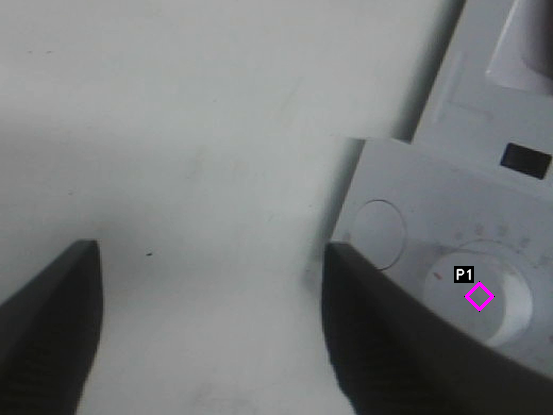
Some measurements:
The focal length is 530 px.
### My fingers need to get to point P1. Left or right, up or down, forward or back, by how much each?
Approximately 10.8cm to the right, 6.3cm down and 7.6cm forward.

